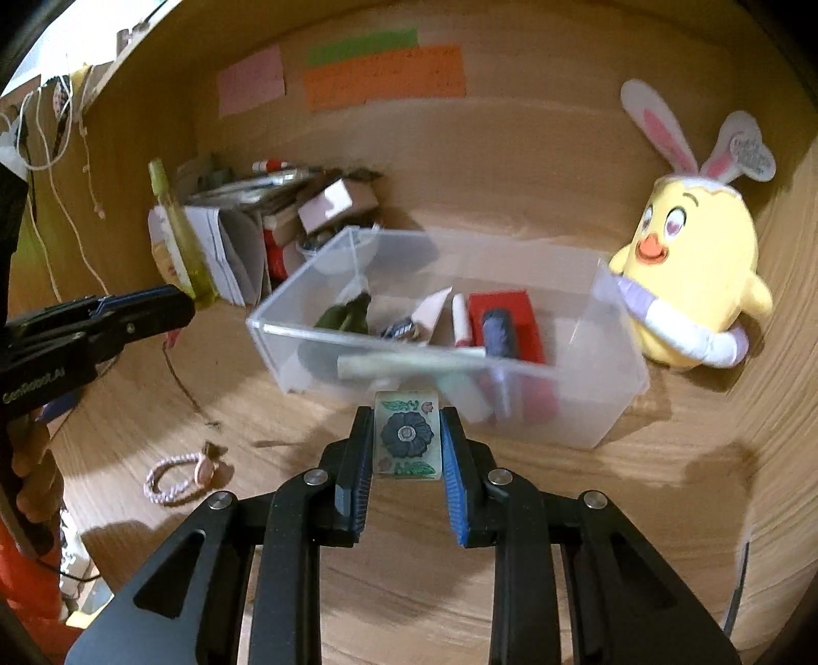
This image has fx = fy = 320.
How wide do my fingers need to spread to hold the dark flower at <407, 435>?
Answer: 0.7 inches.
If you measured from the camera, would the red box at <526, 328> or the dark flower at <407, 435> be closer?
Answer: The dark flower.
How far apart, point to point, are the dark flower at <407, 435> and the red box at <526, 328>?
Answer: 7.1 inches.
